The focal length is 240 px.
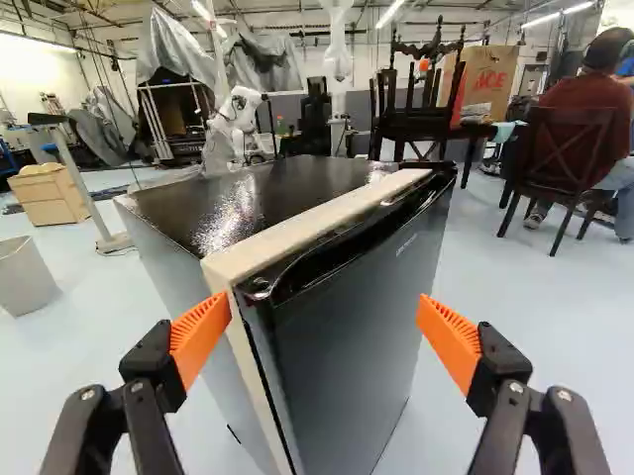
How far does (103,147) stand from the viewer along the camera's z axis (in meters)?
5.18

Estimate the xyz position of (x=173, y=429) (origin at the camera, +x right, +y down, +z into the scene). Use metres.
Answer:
(-0.509, 0.610, 0.776)

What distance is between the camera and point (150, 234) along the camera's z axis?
0.29 metres

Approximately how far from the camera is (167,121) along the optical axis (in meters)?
4.41

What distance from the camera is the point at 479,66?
200.0 cm

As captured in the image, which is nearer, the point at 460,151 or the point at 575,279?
the point at 575,279

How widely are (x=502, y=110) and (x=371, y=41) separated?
5.08 meters

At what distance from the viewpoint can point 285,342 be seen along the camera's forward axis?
19.5cm

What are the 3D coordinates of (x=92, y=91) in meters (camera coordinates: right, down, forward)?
(-5.238, -3.503, 5.105)

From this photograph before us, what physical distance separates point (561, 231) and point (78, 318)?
2925 mm

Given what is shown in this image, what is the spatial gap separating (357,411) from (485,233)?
1.98m

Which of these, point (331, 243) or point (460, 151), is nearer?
point (331, 243)

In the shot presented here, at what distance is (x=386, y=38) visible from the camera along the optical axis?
559.0 cm

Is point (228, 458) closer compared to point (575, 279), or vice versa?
point (228, 458)

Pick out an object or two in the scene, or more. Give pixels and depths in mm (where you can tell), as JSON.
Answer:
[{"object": "wooden cabinet", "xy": [50, 199]}, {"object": "bin", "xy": [23, 277]}, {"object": "closed fridge", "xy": [347, 341], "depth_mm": 282}]

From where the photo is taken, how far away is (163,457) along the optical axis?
77mm

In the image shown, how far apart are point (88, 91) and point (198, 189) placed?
7.90m

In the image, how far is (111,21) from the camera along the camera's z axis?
198.94 inches
